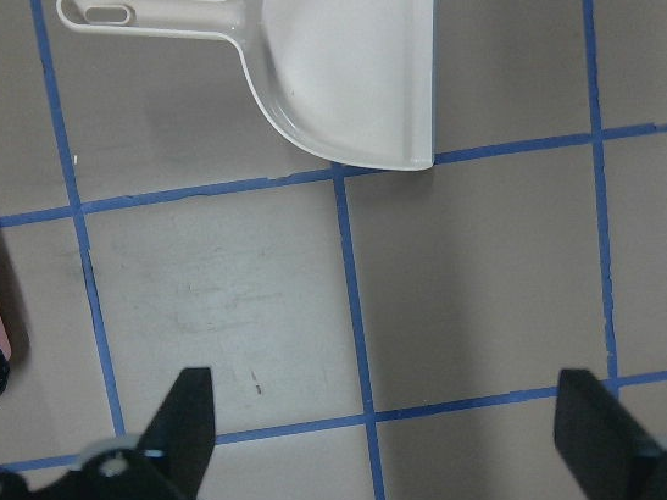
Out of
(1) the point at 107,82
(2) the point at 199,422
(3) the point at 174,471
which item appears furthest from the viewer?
(1) the point at 107,82

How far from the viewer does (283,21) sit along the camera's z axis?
48.6 centimetres

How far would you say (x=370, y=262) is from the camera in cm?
52.9

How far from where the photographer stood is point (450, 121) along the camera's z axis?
52.5 centimetres

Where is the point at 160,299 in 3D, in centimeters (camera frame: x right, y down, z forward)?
(-16.4, 4.7, 53.5)

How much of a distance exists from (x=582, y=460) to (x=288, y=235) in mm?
419

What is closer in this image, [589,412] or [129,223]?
[589,412]

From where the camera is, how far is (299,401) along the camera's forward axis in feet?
1.75

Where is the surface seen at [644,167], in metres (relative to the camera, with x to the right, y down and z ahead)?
(0.294, -0.078, 0.530)

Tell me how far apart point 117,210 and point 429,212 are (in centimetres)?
29.2

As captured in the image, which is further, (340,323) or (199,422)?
(340,323)

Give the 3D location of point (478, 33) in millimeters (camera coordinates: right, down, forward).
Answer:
(134, -200, 521)

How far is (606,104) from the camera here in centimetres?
52.9

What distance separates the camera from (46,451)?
53.5cm

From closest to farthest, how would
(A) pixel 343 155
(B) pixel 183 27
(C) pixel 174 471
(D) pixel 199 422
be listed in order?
(C) pixel 174 471, (D) pixel 199 422, (B) pixel 183 27, (A) pixel 343 155

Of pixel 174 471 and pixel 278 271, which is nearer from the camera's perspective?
pixel 174 471

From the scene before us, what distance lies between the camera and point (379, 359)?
1.746ft

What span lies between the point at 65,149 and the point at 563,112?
466 millimetres

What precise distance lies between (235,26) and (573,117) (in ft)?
1.04

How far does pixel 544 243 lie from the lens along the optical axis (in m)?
0.53

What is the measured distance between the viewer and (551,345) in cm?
53.3

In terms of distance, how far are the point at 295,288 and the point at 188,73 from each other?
0.736 ft

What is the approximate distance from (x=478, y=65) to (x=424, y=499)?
413 millimetres
